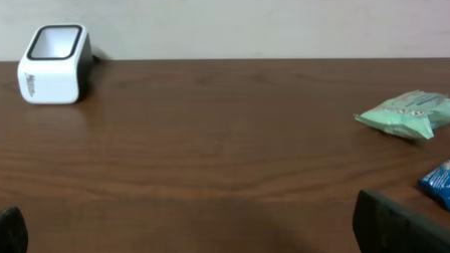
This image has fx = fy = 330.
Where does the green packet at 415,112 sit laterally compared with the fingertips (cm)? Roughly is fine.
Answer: 27 cm right.
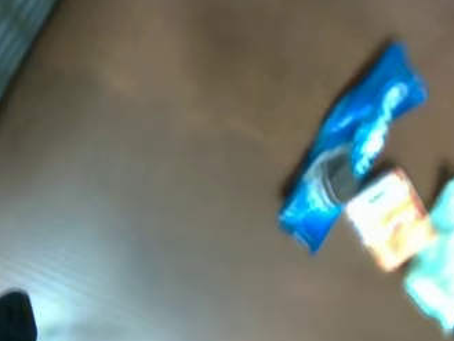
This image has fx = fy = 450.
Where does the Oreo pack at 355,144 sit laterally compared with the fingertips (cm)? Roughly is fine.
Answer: 9 cm right.
